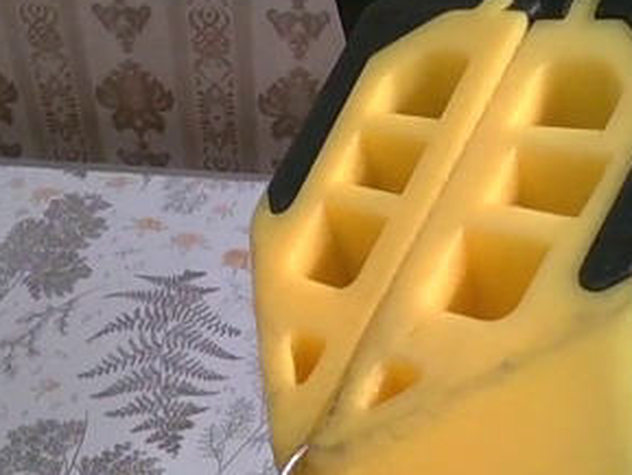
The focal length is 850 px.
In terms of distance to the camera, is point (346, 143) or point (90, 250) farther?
point (90, 250)

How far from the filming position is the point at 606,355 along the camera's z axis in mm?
85

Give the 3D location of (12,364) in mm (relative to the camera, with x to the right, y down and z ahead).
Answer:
(-192, 80, 519)

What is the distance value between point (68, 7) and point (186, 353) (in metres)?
0.322

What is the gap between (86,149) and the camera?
77.0cm

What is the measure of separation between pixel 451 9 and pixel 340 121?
0.067 feet

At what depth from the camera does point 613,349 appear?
8.5 centimetres

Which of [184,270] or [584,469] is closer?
[584,469]

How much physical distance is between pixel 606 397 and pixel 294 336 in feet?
0.112

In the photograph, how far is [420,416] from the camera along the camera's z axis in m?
0.086

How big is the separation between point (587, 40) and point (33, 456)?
43.4cm

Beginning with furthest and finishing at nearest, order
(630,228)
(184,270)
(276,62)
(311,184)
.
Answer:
(276,62) → (184,270) → (311,184) → (630,228)

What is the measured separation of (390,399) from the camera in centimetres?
9.1

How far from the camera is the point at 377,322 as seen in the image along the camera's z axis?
0.093m

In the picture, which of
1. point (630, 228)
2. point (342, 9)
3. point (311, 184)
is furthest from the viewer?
point (342, 9)

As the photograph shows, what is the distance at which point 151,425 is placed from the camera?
0.482 meters

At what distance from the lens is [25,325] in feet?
1.795

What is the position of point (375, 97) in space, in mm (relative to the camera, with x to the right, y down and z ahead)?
(7, -18, 112)

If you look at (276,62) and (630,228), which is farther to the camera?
(276,62)

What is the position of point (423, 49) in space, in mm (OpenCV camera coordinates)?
(13, -24, 112)

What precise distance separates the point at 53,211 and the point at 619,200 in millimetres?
601

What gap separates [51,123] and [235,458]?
1.356 ft

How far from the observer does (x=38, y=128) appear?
2.496 feet
